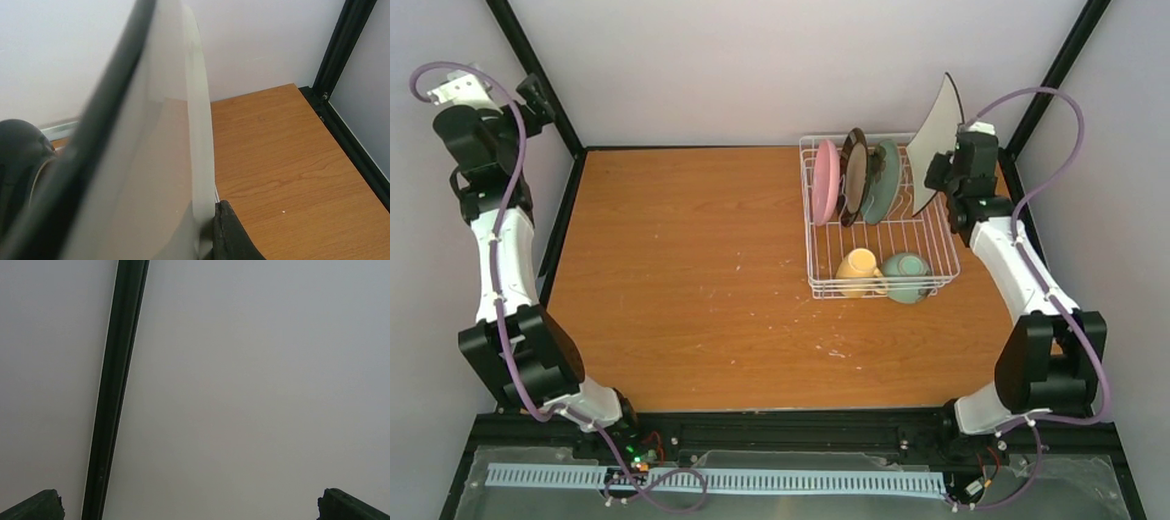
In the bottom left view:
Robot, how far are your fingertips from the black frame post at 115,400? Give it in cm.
34.5
